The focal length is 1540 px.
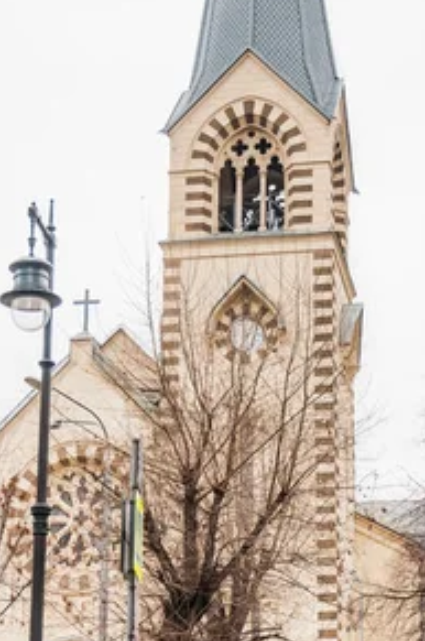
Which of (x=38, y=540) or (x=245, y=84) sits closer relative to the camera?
(x=38, y=540)

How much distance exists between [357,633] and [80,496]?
835 centimetres

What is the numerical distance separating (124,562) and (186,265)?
2205 cm

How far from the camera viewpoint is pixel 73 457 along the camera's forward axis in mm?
35574

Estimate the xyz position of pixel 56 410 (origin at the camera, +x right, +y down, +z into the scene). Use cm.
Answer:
(-357, 205, 3553)

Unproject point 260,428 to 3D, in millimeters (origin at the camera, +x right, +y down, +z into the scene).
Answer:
(789, 1749, 25175)

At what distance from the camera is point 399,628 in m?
39.6

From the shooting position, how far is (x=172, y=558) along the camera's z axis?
24366 mm

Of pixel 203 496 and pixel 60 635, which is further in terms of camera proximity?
pixel 60 635

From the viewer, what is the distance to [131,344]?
131 ft

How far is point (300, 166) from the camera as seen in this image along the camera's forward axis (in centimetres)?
3759

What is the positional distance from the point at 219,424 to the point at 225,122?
44.9ft

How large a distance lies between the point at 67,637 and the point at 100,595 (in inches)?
213

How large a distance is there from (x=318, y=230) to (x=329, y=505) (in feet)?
23.0

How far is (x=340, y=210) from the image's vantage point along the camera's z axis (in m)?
40.2

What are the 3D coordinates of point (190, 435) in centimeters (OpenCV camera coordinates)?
(-33, 175, 2374)

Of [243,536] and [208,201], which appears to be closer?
[243,536]

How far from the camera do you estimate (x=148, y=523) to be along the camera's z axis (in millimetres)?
22613

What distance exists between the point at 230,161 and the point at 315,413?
28.5ft

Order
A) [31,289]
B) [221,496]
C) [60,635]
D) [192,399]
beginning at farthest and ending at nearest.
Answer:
[60,635] > [192,399] > [221,496] > [31,289]

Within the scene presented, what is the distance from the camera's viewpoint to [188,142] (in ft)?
126

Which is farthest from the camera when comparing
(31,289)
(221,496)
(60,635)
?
(60,635)

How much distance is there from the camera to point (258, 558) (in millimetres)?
23852
